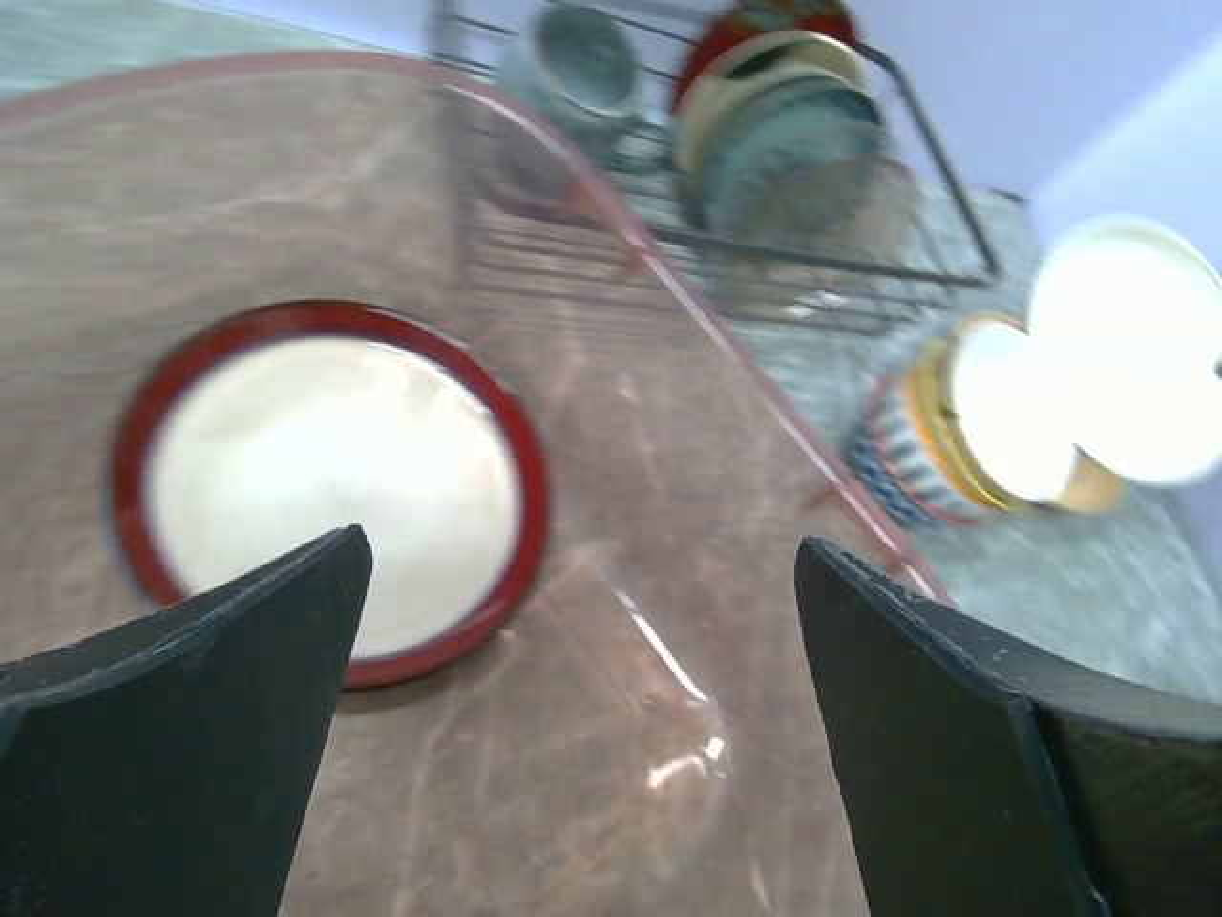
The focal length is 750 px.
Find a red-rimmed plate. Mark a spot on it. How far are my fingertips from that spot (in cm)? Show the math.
Where the fingertips would meet: at (578, 552), depth ≈ 14.9 cm
Red-rimmed plate: at (308, 419), depth ≈ 36.5 cm
Forward = object depth - fingertip depth = 36.5 - 14.9 = 21.6 cm
Right of the fingertips ≈ -14.1 cm
Down from the fingertips ≈ -3.9 cm
Total distance = √(forward² + right² + down²) = √(21.6² + (-14.1)² + (-3.9)²) = 26.1 cm
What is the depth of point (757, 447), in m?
0.336
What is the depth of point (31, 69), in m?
0.421
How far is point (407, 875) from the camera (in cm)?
32.5
